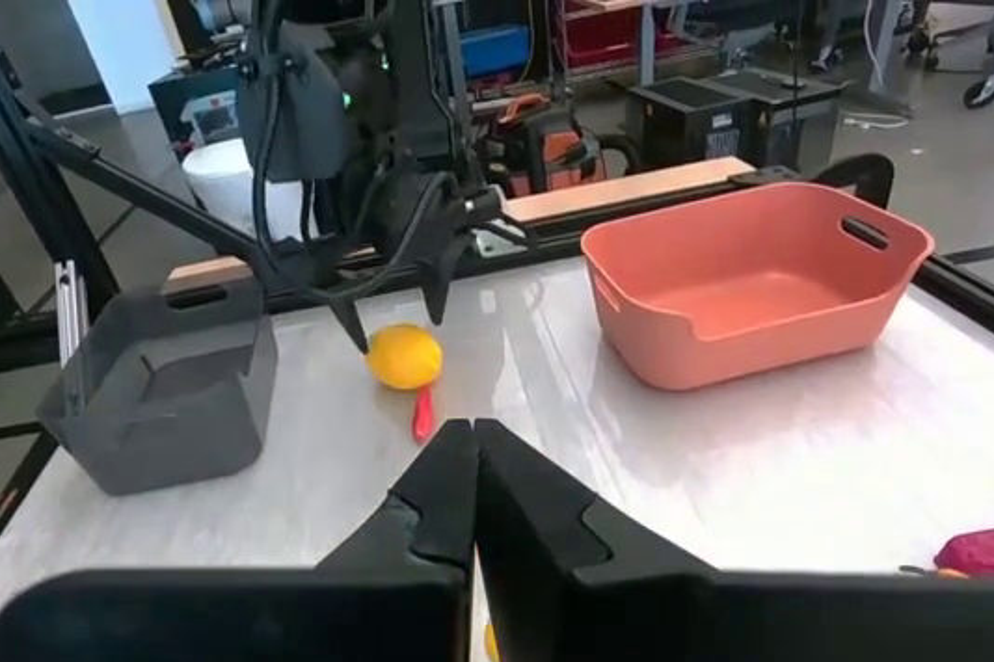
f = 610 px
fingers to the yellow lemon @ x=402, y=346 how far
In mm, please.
362 millimeters
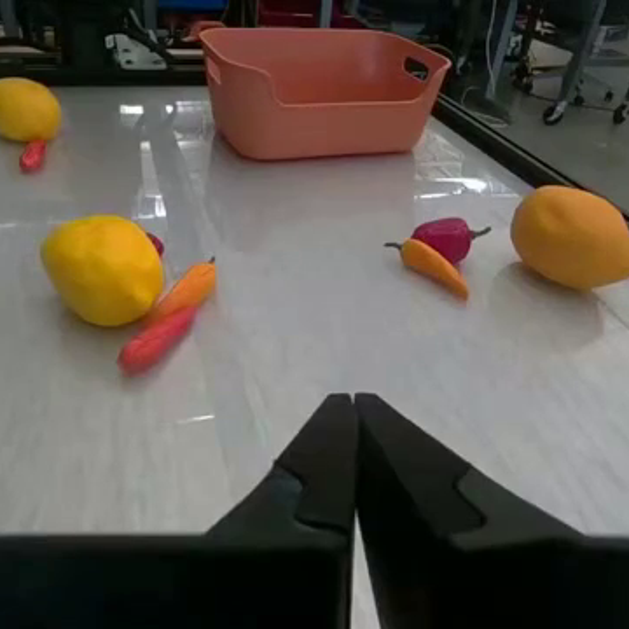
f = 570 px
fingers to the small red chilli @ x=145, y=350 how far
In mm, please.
177 millimeters
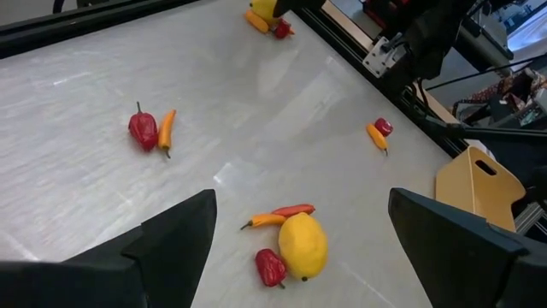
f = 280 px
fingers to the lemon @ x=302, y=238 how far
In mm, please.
186 millimeters
